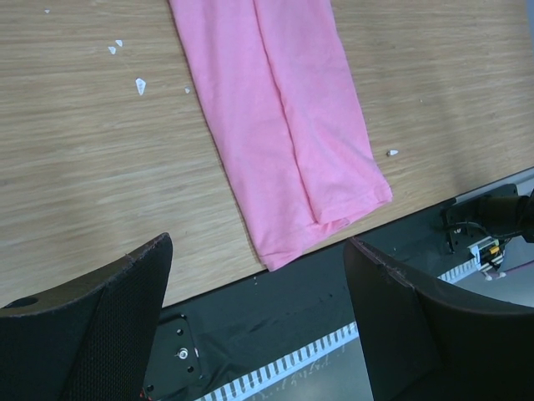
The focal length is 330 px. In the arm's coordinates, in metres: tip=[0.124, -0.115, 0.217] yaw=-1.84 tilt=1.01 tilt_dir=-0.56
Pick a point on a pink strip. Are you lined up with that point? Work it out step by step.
Pink strip: at (268, 60)
Where the gripper would land if lowered straight down: (178, 232)
Offset right in the image ≈ 0.099 m
Offset up in the image ≈ 0.201 m
Image right, in the arm's axes = (cos(yaw), sin(yaw)) = (cos(-1.84), sin(-1.84)) = (-0.266, -0.964)
Image up, in the arm's axes = (-sin(yaw), cos(yaw)) = (0.964, -0.266)
Move = offset right × image right + offset up × image up = 0.099 × (-0.266, -0.964) + 0.201 × (0.964, -0.266) = (0.167, -0.149) m
New position = tip + move = (0.124, -0.115) + (0.167, -0.149) = (0.291, -0.264) m
Distance to move = √(0.167² + (-0.149)²) = 0.224 m
Lined up (within 0.02 m)? 0.224 ≥ 0.02, so no
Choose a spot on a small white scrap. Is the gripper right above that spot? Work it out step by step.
Small white scrap: at (139, 83)
Where the gripper would land if lowered straight down: (178, 232)
Offset right in the image ≈ -0.041 m
Offset up in the image ≈ 0.149 m
Image right, in the arm's axes = (cos(yaw), sin(yaw)) = (cos(-1.84), sin(-1.84)) = (-0.266, -0.964)
Image up, in the arm's axes = (-sin(yaw), cos(yaw)) = (0.964, -0.266)
Move = offset right × image right + offset up × image up = -0.041 × (-0.266, -0.964) + 0.149 × (0.964, -0.266) = (0.155, 0.000) m
New position = tip + move = (0.124, -0.115) + (0.155, 0.000) = (0.279, -0.115) m
Distance to move = √(0.155² + 0.000²) = 0.155 m
Lined up (within 0.02 m)? 0.155 ≥ 0.02, so no
